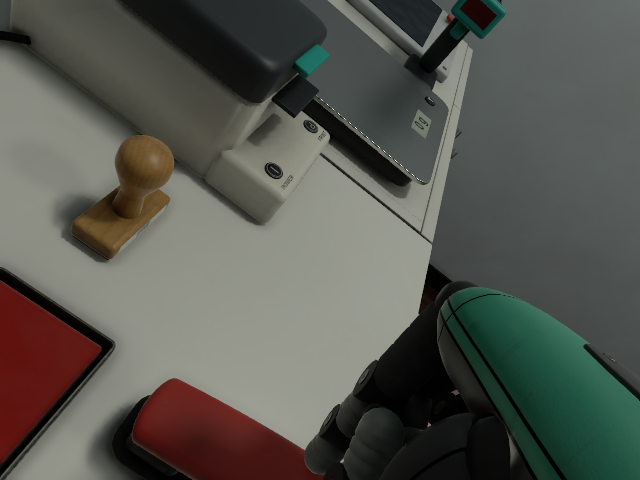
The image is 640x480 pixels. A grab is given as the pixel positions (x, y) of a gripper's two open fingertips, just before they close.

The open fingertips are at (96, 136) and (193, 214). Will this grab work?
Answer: Yes

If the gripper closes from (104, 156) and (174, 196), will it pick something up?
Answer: Yes

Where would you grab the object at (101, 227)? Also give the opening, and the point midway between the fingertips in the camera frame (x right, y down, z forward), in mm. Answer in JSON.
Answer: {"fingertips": [[102, 152], [176, 206]], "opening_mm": 52, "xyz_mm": [-108, -36, 263]}

